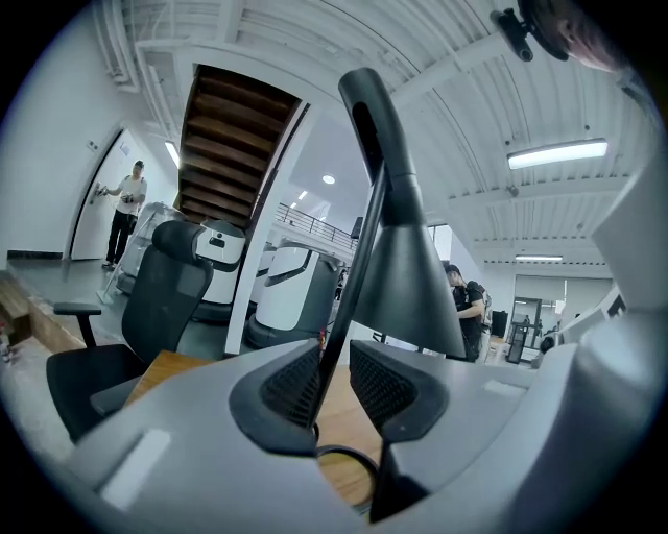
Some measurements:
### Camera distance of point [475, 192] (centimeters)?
roughly 187.0 cm

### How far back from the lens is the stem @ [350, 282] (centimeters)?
roughly 11.0 cm

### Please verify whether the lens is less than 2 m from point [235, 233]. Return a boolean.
true

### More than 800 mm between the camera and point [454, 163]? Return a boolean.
true

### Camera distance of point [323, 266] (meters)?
roughly 1.493 m

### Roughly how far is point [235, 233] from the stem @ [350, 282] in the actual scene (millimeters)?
roughly 1772 mm

